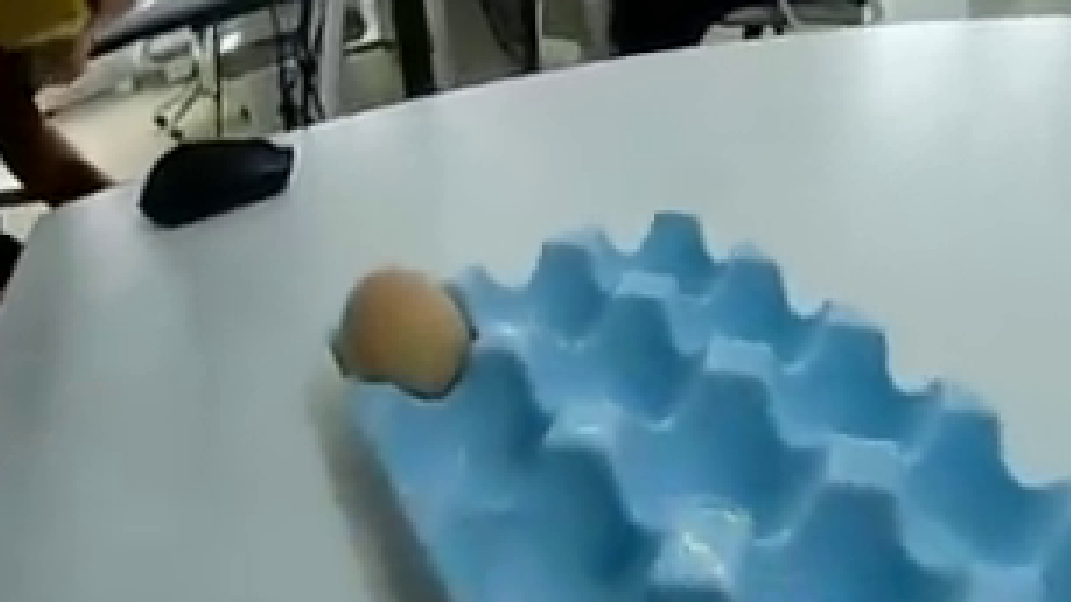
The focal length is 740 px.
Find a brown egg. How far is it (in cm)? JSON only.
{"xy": [404, 330], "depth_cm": 20.7}
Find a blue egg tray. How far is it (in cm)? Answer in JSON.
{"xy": [670, 460], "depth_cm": 18.6}
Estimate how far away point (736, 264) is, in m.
0.255
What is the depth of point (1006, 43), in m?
0.676
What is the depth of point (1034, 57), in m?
0.639
